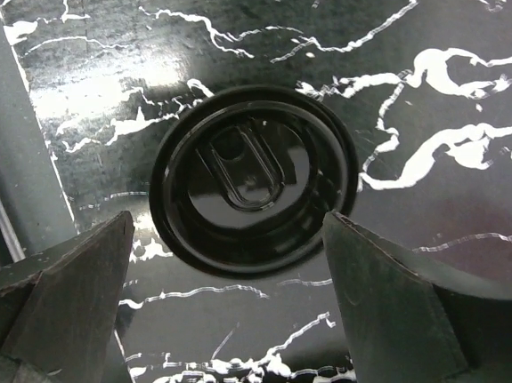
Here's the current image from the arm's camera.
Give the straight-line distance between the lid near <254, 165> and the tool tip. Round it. 3 centimetres
